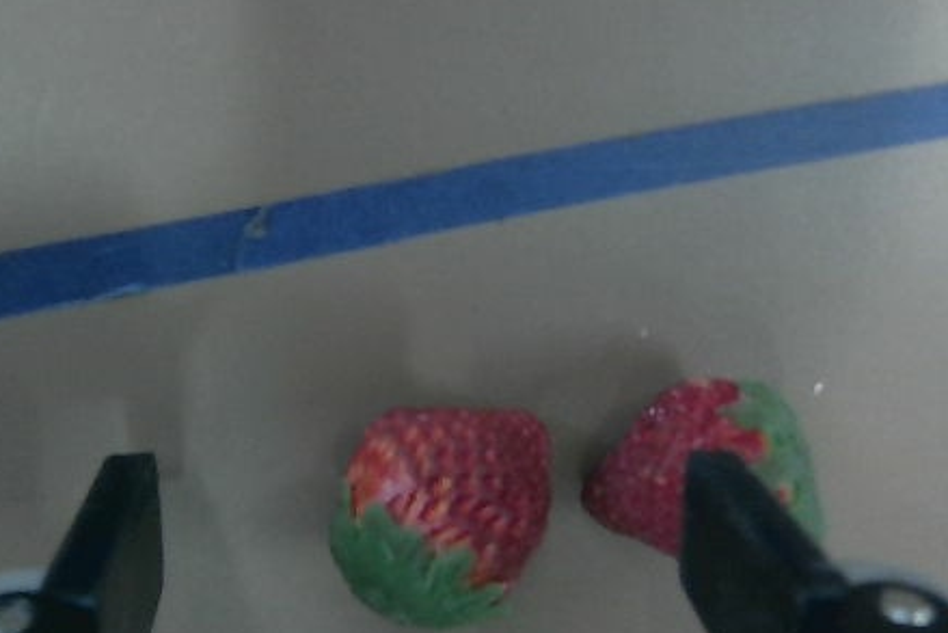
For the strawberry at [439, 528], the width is 3 centimetres.
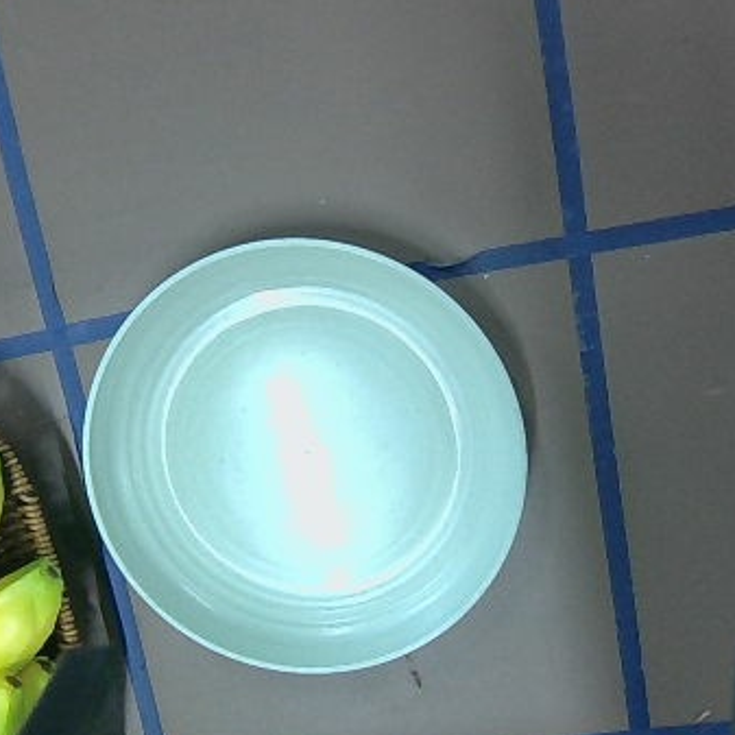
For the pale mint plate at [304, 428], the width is 19 centimetres.
